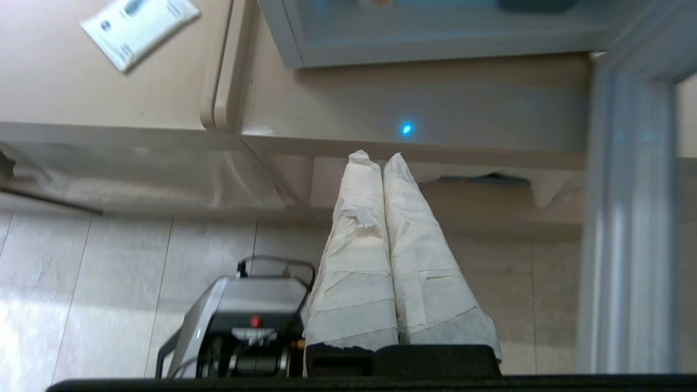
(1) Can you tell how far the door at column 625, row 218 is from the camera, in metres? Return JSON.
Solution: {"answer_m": 0.302}
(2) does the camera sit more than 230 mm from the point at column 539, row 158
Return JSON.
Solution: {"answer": true}
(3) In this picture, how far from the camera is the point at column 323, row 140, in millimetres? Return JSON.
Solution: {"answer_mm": 407}
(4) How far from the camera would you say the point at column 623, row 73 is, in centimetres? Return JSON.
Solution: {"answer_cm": 33.4}
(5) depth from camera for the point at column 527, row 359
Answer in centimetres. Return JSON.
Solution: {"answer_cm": 114.4}
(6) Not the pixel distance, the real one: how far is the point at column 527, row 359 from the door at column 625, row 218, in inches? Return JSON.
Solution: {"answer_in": 41.1}
